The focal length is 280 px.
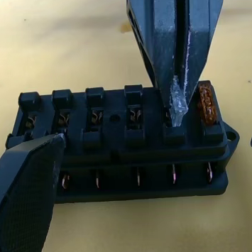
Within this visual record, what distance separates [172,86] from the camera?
0.334ft

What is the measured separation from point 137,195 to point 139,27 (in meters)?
0.068

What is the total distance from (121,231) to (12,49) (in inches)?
5.64

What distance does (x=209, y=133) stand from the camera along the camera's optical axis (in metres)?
0.102

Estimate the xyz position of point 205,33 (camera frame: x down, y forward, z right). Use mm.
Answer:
(-31, 93, 27)

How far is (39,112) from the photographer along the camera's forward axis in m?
0.124

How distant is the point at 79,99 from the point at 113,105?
0.65 inches

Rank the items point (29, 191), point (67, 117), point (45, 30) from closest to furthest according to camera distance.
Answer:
point (29, 191) < point (67, 117) < point (45, 30)

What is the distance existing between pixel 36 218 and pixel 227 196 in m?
0.082

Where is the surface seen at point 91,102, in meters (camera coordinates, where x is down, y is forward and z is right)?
(-0.010, 0.121, -0.015)

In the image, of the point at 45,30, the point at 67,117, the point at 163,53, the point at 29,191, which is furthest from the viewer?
the point at 45,30

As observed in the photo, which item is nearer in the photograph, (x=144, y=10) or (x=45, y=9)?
(x=144, y=10)

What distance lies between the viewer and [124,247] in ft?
0.370

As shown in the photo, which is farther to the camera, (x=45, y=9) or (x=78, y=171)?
(x=45, y=9)

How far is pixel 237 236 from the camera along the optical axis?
0.110 meters

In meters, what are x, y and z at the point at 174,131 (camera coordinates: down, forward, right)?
(0.002, 0.103, 0.018)

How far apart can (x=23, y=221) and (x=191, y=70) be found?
71mm

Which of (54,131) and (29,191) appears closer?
(29,191)

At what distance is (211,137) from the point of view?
0.337 ft

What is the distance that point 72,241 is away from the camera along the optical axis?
0.116 metres

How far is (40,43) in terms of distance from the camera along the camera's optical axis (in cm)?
19.3

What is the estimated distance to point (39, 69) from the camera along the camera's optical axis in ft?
0.581
